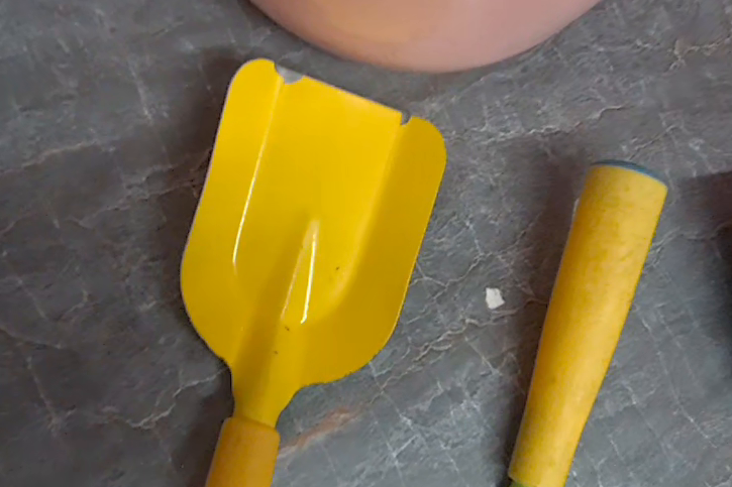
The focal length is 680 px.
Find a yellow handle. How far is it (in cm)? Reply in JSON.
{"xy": [618, 210], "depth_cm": 21.6}
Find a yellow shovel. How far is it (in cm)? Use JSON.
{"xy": [321, 185], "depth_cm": 21.8}
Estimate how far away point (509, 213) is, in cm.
24.7
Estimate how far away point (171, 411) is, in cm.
20.6
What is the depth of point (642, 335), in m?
0.251
